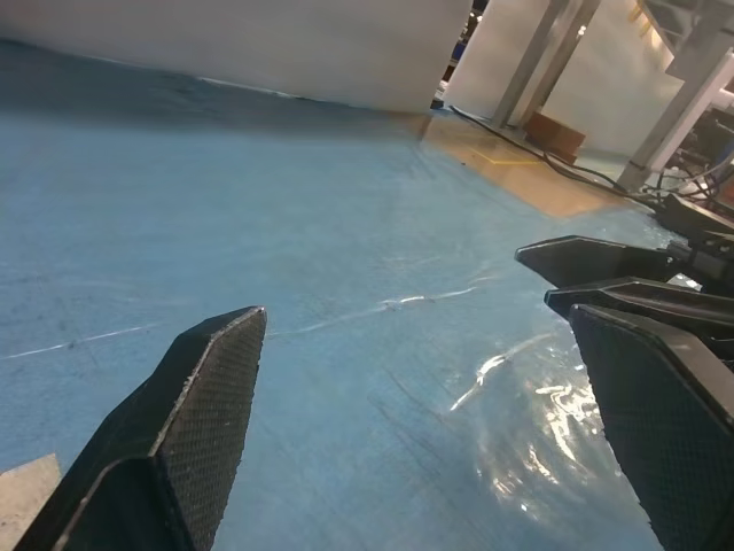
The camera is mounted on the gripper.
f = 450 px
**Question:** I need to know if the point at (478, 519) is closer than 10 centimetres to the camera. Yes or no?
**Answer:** No

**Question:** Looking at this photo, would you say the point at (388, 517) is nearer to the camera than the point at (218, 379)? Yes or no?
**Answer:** No

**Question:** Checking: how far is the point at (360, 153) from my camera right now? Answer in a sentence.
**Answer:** I'd estimate 52.6 centimetres.

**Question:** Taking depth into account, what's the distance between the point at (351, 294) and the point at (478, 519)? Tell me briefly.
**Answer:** About 13.9 centimetres.

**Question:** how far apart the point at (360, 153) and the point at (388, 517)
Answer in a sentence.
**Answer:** That's roughly 43.7 centimetres.

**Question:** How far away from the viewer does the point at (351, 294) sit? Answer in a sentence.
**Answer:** The depth is 26.7 centimetres.

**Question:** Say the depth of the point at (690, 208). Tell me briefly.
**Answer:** Looks like 19.3 centimetres.

